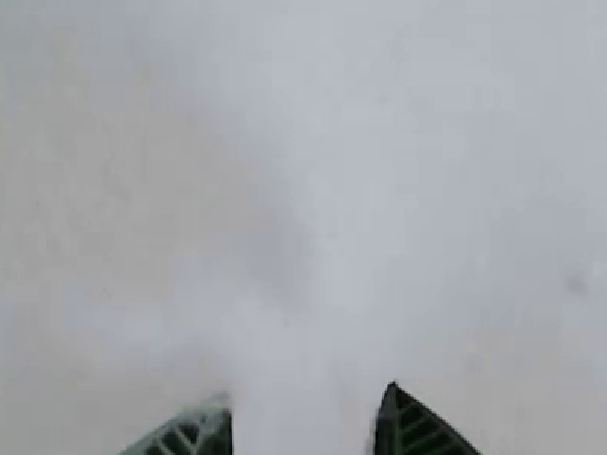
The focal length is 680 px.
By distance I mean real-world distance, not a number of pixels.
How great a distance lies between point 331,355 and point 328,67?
6.4 centimetres

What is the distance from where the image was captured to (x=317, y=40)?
15.3 centimetres

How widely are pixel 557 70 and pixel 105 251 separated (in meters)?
0.109

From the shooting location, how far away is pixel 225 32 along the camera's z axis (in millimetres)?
150

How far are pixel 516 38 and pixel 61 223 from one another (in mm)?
109

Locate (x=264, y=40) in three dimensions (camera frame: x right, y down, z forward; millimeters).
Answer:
(-8, -40, 151)

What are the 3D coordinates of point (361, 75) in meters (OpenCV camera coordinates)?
(0.013, -0.033, 0.155)

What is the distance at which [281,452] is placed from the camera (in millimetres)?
151

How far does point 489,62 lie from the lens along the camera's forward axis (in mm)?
160

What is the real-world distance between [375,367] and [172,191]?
0.198ft

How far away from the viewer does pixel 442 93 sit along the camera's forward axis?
0.158 m

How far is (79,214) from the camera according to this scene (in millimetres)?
145

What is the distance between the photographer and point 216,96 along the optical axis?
15.0 cm

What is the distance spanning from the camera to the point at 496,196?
6.31 inches

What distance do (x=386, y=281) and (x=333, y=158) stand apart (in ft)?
0.099

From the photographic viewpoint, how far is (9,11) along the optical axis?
143 millimetres

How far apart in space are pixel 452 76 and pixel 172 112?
0.206 feet

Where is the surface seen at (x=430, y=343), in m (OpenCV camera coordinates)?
(0.029, 0.027, 0.157)
